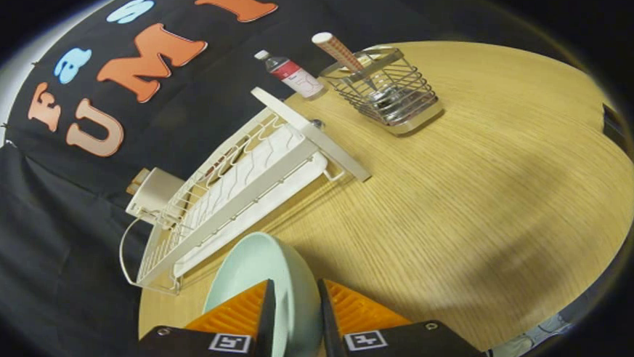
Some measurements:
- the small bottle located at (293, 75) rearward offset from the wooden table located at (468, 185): 33 centimetres
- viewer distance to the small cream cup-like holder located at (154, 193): 56 centimetres
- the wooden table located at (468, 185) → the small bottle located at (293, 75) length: 46 centimetres
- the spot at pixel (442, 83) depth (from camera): 27 centimetres
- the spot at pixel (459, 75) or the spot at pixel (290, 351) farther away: the spot at pixel (459, 75)
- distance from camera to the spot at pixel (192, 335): 6 centimetres
